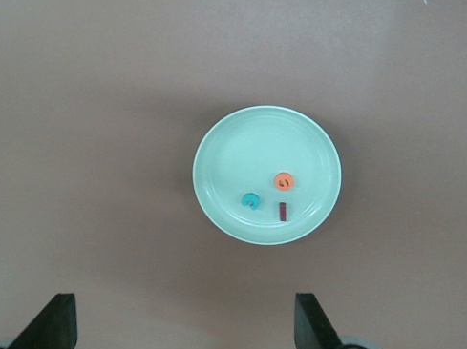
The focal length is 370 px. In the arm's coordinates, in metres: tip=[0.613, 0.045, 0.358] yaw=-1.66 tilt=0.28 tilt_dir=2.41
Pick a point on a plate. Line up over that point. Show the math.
Plate: pixel (267, 166)
Spot straight below the gripper: (246, 128)
Offset right in the picture ~ 0.031 m
Offset up in the picture ~ -0.052 m
Picture right, in the arm's axes = (cos(yaw), sin(yaw)) = (cos(-1.66), sin(-1.66)) = (-0.089, -0.996)
Picture up, in the arm's axes = (-sin(yaw), cos(yaw)) = (0.996, -0.089)
Move = offset right * picture right + offset up * picture up = 0.031 * (-0.089, -0.996) + (-0.052) * (0.996, -0.089) = (-0.055, -0.026) m
New position = tip + move = (0.613, 0.045) + (-0.055, -0.026) = (0.558, 0.019) m
Distance to move = sqrt((-0.055)**2 + (-0.026)**2) = 0.061 m
Lined up to begin with (within 0.02 m)? 0.061 >= 0.02, so no
